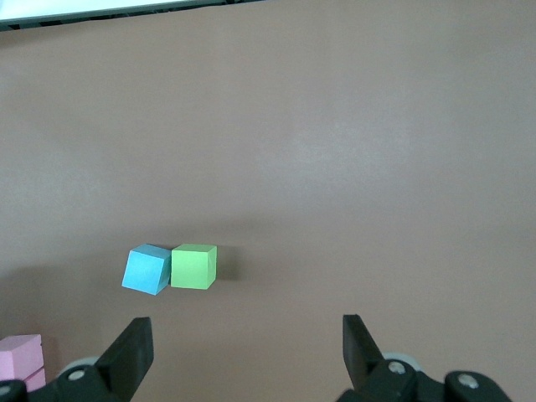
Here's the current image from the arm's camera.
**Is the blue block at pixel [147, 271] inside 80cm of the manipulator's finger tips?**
Yes

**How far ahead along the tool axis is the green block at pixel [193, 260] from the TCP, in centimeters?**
34.5

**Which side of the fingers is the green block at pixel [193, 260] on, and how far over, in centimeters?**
left 10.8

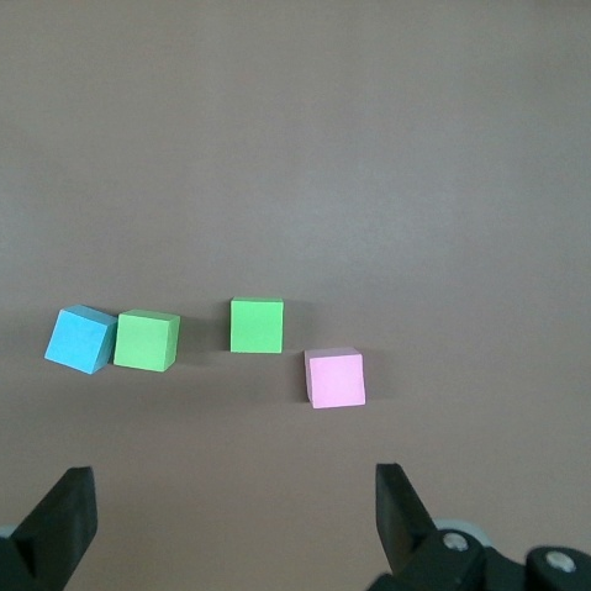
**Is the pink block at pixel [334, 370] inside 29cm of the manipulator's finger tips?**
No

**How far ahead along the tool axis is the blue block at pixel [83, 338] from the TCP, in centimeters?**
38.9

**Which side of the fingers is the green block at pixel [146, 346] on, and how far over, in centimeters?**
left 12.6

